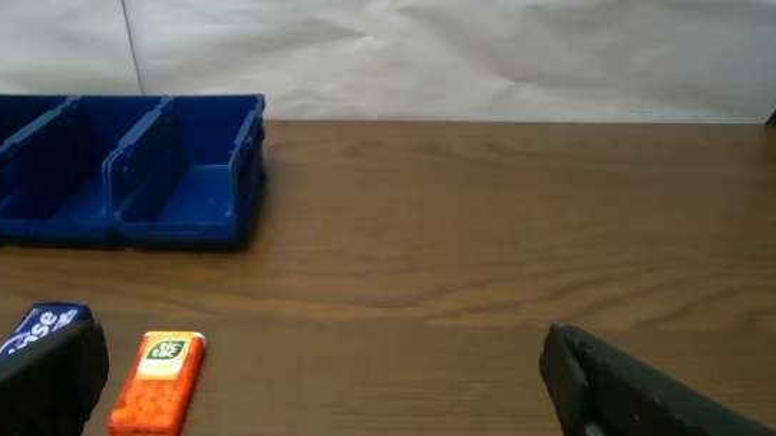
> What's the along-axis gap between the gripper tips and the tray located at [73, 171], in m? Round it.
0.33m
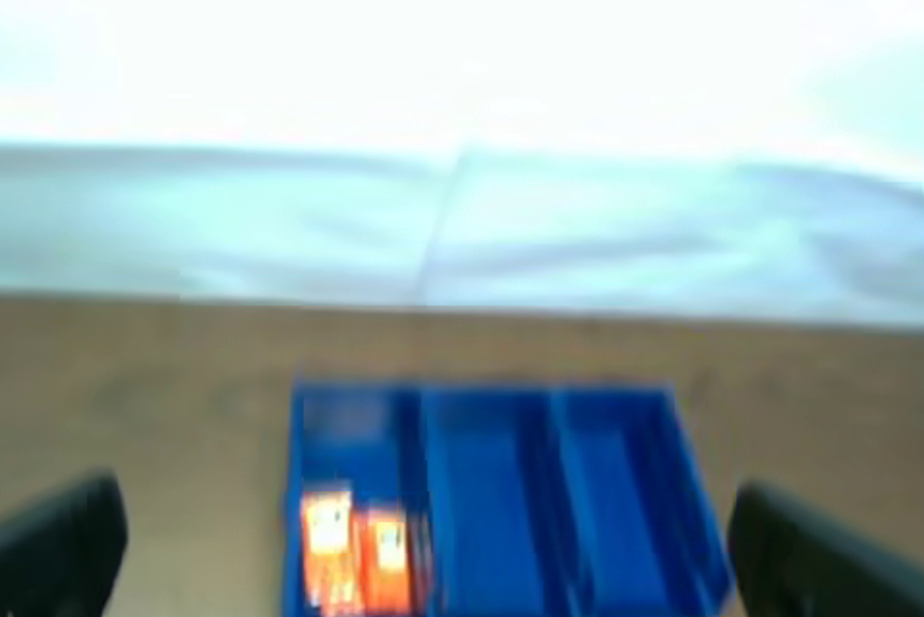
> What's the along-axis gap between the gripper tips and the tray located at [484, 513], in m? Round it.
0.29m
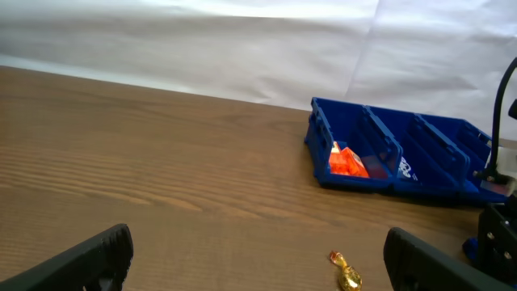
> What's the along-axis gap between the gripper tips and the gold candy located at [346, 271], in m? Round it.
0.12m
